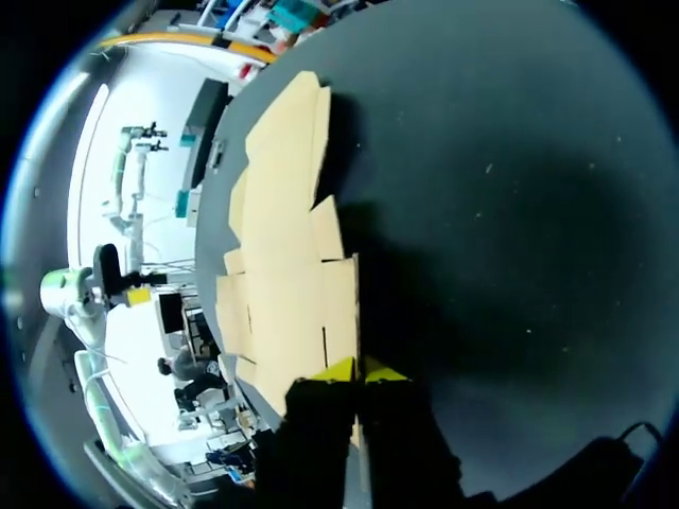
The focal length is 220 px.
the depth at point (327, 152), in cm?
17
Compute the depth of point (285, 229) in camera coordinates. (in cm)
20
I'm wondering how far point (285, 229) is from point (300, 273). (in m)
0.05
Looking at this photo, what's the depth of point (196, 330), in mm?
2221
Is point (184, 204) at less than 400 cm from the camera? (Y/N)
Y
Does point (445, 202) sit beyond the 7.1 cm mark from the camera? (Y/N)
Y
